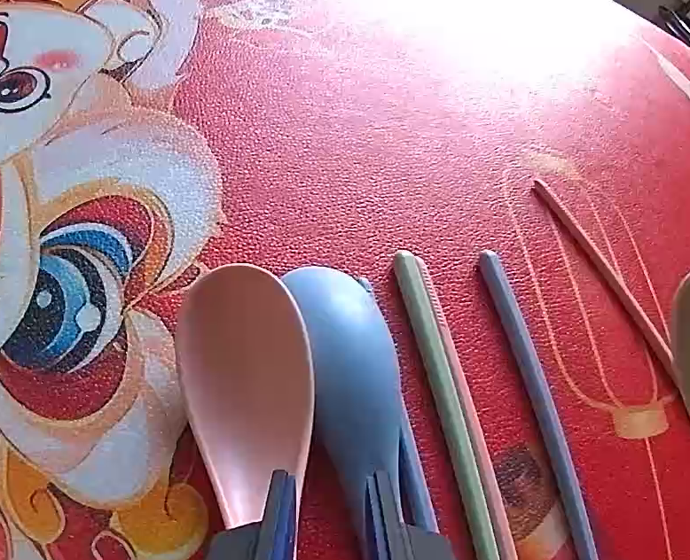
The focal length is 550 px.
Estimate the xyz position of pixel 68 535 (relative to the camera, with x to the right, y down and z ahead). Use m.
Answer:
(-0.072, 0.065, 0.117)

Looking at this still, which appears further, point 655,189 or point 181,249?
point 655,189

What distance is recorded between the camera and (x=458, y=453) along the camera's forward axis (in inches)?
6.43

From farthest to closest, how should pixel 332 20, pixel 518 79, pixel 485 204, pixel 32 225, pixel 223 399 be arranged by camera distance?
pixel 518 79 → pixel 332 20 → pixel 485 204 → pixel 32 225 → pixel 223 399

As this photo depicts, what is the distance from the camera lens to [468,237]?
22.0 centimetres

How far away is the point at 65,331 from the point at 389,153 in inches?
5.83

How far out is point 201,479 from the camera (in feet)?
0.452

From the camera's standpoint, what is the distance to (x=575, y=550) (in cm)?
16.4

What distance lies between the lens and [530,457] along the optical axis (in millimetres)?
177

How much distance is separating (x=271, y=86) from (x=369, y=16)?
102 mm

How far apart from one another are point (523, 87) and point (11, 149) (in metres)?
0.275

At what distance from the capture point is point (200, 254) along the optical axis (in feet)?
0.569

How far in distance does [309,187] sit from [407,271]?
4.9cm

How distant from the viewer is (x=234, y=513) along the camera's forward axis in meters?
0.124

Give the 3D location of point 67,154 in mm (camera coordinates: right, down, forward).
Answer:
(-98, -48, 176)

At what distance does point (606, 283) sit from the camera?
0.789ft

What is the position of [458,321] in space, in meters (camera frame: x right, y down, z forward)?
(0.042, 0.015, 0.196)

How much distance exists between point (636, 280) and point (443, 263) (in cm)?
12.0

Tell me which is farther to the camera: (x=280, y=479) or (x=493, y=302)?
(x=493, y=302)

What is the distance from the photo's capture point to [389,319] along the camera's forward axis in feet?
0.609

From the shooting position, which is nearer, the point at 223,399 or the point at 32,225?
the point at 223,399

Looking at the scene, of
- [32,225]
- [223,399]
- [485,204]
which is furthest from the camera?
[485,204]
